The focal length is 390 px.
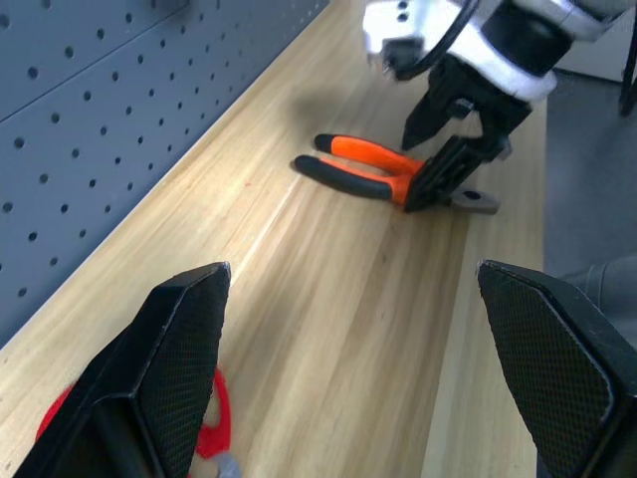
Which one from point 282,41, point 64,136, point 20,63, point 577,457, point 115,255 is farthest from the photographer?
point 282,41

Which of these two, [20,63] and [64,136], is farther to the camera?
[64,136]

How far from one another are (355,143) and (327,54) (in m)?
0.19

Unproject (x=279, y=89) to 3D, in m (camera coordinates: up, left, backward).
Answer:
(0.159, 0.039, -0.404)

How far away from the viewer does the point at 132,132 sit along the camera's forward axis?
284mm

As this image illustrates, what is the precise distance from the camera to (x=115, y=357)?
0.06 m

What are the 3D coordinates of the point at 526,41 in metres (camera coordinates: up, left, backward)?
(0.105, -0.109, -0.200)

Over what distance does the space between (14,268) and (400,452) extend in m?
0.24

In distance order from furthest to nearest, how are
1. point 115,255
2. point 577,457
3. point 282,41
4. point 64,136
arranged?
1. point 282,41
2. point 115,255
3. point 64,136
4. point 577,457

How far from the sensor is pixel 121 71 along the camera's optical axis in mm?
252

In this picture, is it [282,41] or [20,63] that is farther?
[282,41]

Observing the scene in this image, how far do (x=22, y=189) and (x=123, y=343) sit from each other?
208 millimetres

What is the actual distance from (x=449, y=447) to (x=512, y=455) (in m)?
0.03

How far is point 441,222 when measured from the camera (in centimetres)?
28.9

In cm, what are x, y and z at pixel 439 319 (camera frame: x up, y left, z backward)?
(-4.7, -7.5, -24.0)

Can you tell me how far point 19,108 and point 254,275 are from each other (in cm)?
15.8

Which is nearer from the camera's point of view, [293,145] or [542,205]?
[542,205]

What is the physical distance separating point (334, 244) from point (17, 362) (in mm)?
203

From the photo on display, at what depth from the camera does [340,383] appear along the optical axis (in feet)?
0.71

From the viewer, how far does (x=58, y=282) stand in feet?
0.87

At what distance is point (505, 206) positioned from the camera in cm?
29.8

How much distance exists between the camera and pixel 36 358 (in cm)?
22.1

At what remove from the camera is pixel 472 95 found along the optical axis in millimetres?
225
